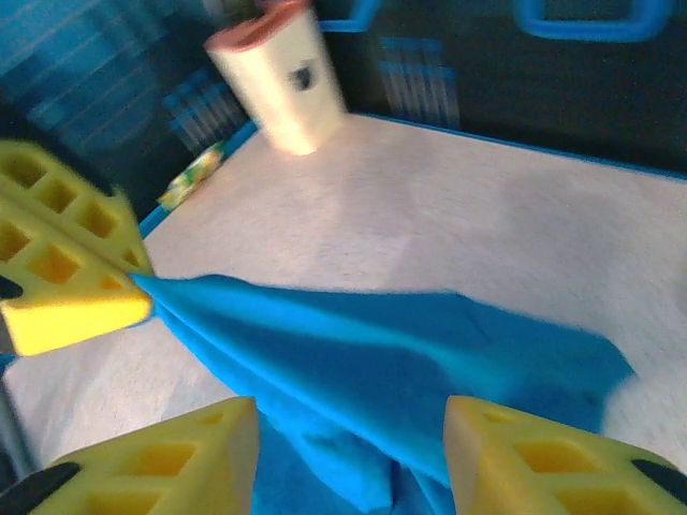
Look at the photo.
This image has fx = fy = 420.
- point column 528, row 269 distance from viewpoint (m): 0.458
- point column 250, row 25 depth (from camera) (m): 0.632
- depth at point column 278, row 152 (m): 0.767
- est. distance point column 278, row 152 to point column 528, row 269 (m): 0.492
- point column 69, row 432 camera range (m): 0.544
